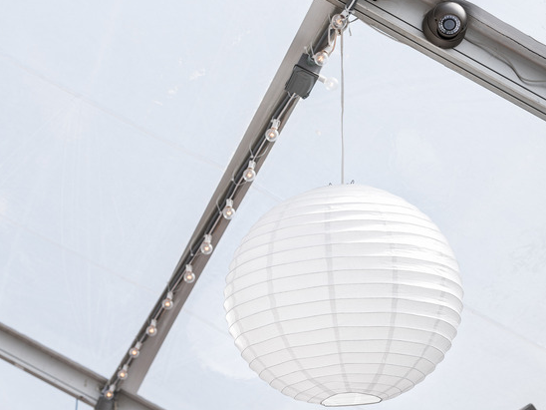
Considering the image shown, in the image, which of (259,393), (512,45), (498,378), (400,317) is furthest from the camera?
(259,393)

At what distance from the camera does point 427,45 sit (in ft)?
7.33

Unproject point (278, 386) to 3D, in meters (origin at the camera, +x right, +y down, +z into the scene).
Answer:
(0.01, 0.40, 1.74)

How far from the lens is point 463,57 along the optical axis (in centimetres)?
225

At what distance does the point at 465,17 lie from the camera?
2.18 m

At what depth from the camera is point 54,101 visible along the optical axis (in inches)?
120

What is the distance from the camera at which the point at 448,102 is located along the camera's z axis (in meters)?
2.52

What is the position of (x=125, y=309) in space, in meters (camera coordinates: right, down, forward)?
(-0.71, 0.50, 3.77)

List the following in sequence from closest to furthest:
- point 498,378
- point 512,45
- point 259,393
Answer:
point 512,45 → point 498,378 → point 259,393

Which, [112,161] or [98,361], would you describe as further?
[98,361]

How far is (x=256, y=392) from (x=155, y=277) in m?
0.73

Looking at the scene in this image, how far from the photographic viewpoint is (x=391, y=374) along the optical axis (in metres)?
1.62

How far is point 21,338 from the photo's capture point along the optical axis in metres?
4.33

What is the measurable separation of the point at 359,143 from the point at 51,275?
71.7 inches

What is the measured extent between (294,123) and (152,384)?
1875 mm

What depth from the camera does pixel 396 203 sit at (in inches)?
65.6

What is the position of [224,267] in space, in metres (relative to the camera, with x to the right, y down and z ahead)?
(-0.21, 0.27, 3.38)

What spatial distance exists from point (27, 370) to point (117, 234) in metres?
1.30

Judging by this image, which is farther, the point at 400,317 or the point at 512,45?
the point at 512,45

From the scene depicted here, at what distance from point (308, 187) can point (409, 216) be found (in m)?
1.33

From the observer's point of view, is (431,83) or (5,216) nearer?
(431,83)

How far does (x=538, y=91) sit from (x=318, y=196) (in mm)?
958

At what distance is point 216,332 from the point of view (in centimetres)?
361
